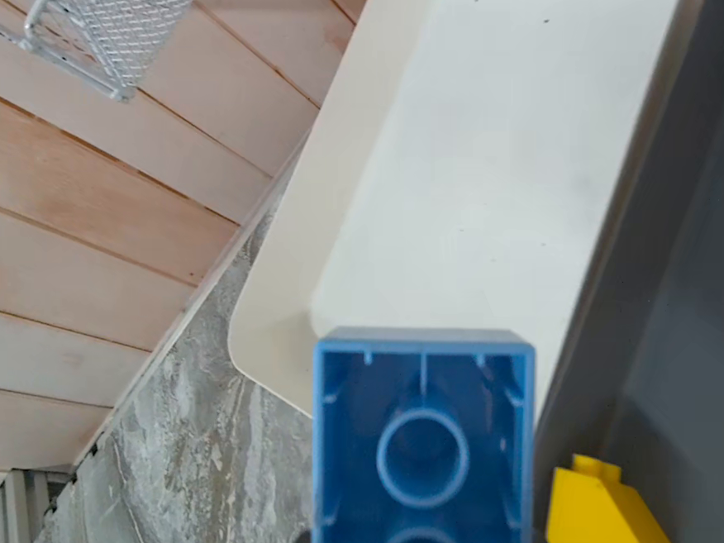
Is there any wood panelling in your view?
Yes
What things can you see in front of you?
Toy bricks, a white tray, a dark grey container, a metal mesh object and wood panelling
What's the depth to the long blue brick located at 425,534? I need it in centimetres.
7.5
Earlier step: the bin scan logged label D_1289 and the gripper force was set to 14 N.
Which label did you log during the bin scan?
The label logged during the bin scan was D_1289.
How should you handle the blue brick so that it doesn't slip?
Hold it by two opposite flat sides with a gentle, steady grip.
